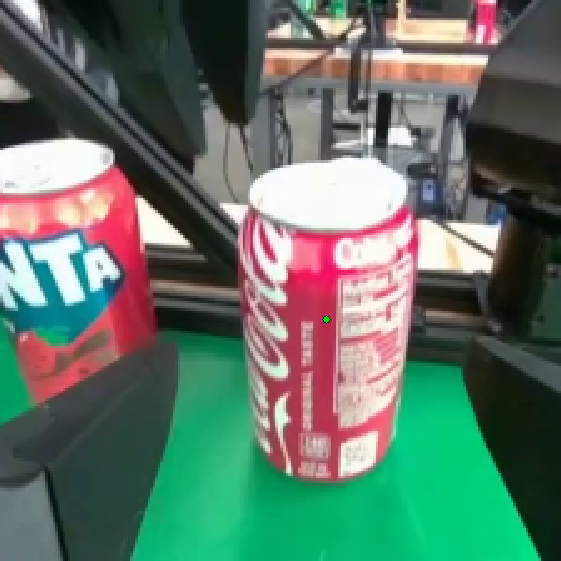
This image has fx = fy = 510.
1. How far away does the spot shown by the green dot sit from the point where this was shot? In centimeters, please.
16.5cm
